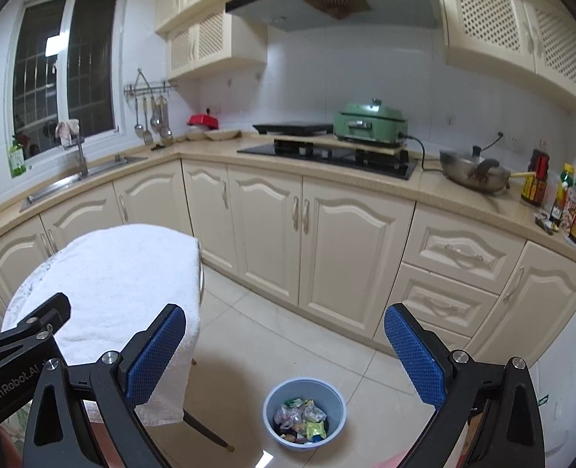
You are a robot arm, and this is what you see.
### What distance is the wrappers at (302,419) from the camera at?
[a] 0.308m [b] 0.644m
b

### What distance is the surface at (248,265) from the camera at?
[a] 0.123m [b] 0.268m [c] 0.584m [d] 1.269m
d

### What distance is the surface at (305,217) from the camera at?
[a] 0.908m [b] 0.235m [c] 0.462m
a

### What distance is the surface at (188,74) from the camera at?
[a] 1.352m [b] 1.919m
a

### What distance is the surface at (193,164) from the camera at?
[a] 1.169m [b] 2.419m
a

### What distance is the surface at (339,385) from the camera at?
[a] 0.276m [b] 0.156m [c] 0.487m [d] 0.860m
d

